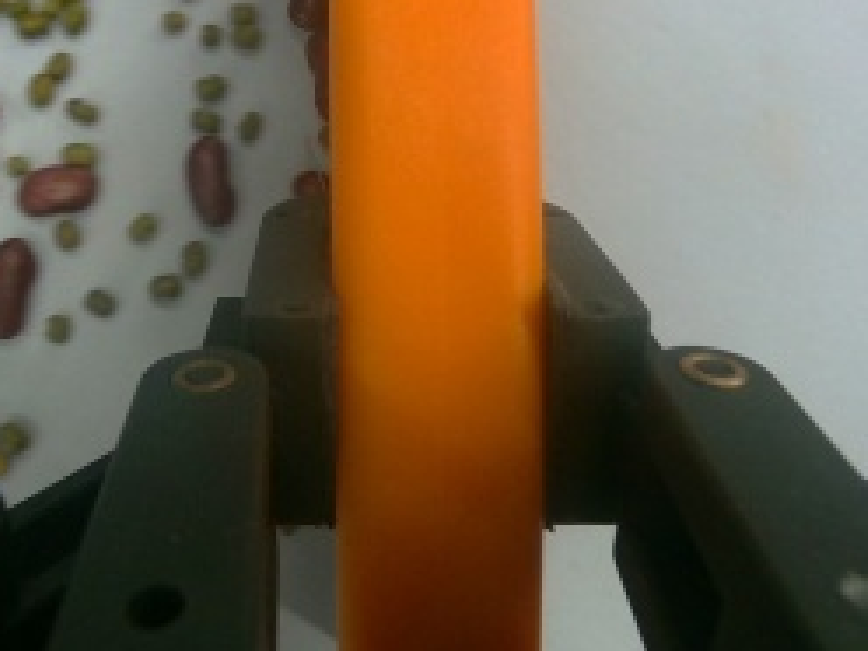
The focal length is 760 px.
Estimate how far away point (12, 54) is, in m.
0.129
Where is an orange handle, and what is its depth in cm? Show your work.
Position in the image: (439, 110)
Endpoints: (335, 268), (545, 263)
Size in the image = sqrt((545 - 335)**2 + (268 - 263)**2) = 210 px
Real size ~ 1.9 cm
Depth = focal length * real size / size in the image = 760 * 1.9 / 210 = 6.9 cm
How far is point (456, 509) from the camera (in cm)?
6.8
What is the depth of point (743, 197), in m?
0.178
